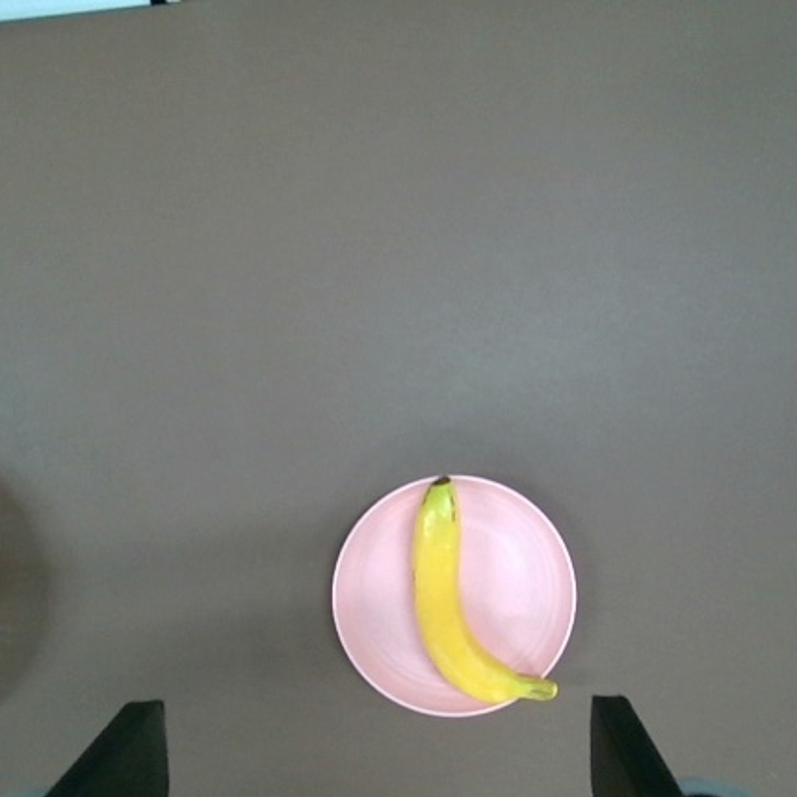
> Identify whether the banana is left or right of the gripper in the image.
right
> What is the remaining forward travel for the fingers to reach the banana in mm? Roughly is fine. Number only.
397
